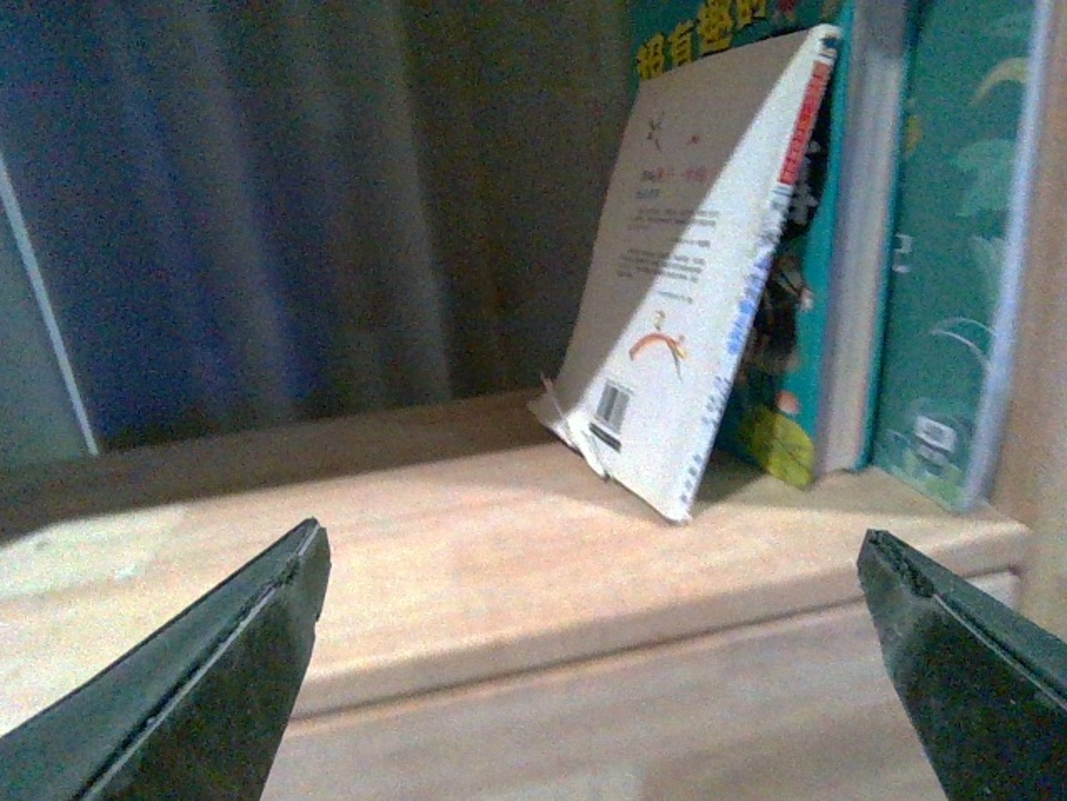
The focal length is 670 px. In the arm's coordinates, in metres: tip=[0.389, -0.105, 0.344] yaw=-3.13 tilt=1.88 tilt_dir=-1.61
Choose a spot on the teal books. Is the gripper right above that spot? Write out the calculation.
Teal books: at (934, 251)
Going straight down, the gripper lands: below the picture
Error right in the picture ≈ 0.162 m
Error up in the picture ≈ 0.180 m
Picture right, in the arm's axes = (cos(yaw), sin(yaw)) = (cos(-3.13), sin(-3.13)) = (-1.000, -0.012)
Picture up, in the arm's axes = (-sin(yaw), cos(yaw)) = (0.012, -1.000)
Move = error right × picture right + error up × picture up = 0.162 × (-1.000, -0.012) + 0.180 × (0.012, -1.000) = (-0.160, -0.182) m
Goal = tip + move = (0.389, -0.105) + (-0.160, -0.182) = (0.229, -0.287) m
Length of the move = √((-0.160)² + (-0.182)²) = 0.242 m
Lined up (within 0.02 m)? 0.242 ≥ 0.02, so no
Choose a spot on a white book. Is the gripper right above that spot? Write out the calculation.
White book: at (692, 284)
Going straight down, the gripper lands: below the picture
Error right in the picture ≈ 0.068 m
Error up in the picture ≈ 0.206 m
Picture right, in the arm's axes = (cos(yaw), sin(yaw)) = (cos(-3.13), sin(-3.13)) = (-1.000, -0.012)
Picture up, in the arm's axes = (-sin(yaw), cos(yaw)) = (0.012, -1.000)
Move = error right × picture right + error up × picture up = 0.068 × (-1.000, -0.012) + 0.206 × (0.012, -1.000) = (-0.066, -0.207) m
Goal = tip + move = (0.389, -0.105) + (-0.066, -0.207) = (0.323, -0.312) m
Length of the move = √((-0.066)² + (-0.207)²) = 0.217 m
Lined up (within 0.02 m)? 0.217 ≥ 0.02, so no
